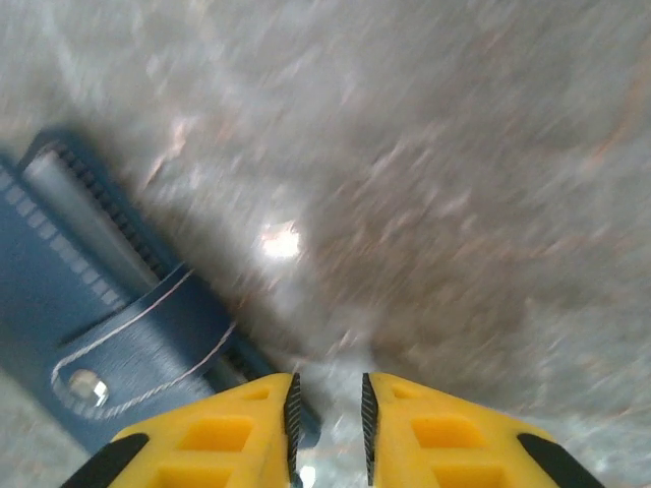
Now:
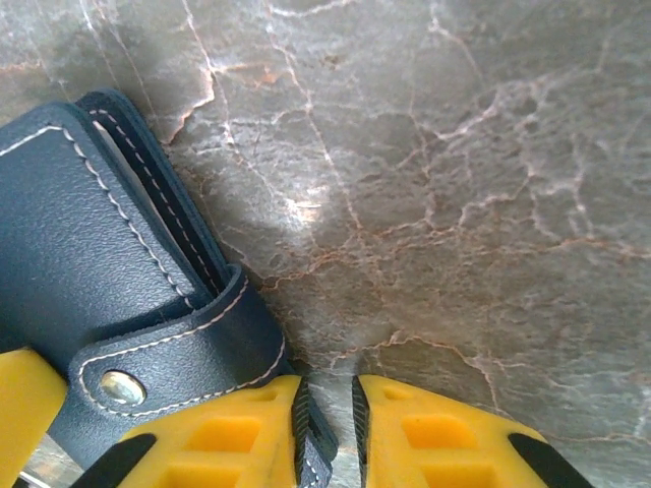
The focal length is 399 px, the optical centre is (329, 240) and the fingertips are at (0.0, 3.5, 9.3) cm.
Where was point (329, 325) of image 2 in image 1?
[321, 321]
